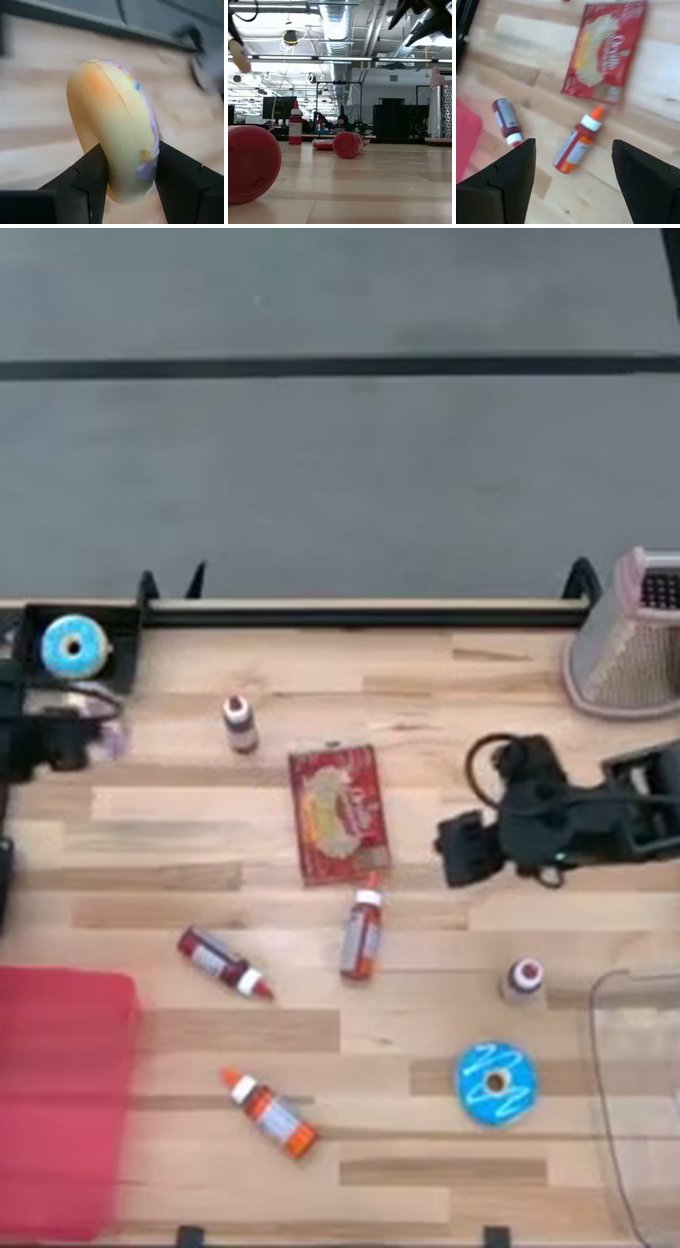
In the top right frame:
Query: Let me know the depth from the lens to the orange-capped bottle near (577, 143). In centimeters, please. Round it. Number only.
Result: 30
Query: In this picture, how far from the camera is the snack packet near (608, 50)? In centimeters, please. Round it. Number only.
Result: 32
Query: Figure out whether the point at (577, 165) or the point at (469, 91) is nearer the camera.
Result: point at (577, 165)
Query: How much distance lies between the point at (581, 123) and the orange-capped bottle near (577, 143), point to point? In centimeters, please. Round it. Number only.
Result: 3
